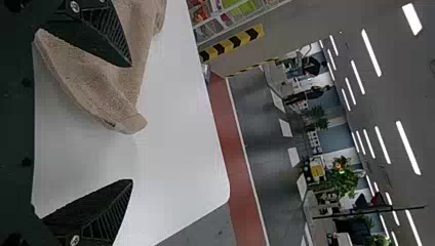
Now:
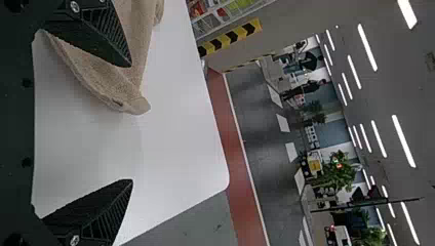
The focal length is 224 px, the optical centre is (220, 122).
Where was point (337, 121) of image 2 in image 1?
[340, 126]
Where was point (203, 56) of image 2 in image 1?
[206, 61]
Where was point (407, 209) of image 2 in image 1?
[412, 217]
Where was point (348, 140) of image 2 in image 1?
[351, 146]
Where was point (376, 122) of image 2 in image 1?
[379, 128]
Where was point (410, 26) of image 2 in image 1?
[415, 32]
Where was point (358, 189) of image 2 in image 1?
[361, 195]
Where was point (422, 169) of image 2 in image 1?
[426, 176]
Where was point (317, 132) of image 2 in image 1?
[320, 137]
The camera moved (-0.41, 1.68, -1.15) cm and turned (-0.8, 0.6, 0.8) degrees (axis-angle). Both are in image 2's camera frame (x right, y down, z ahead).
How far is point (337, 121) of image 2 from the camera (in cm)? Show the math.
Same point in image 1: (340, 126)
Lens distortion: small
With the camera's turn undone = (340, 126) rotated by (0.8, -0.6, -0.8) degrees = (337, 121)
Disparity in x = 337 - 337 = 0 px, too small to triangulate
Depth ≈ 1157.9 cm
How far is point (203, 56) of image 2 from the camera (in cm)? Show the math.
Same point in image 1: (206, 61)
Lens distortion: small
With the camera's turn undone = (206, 61) rotated by (0.8, -0.6, -0.8) degrees = (203, 58)
Disparity in y = 58 - 56 = 2 px, too small to triangulate
Depth ≈ 258.5 cm
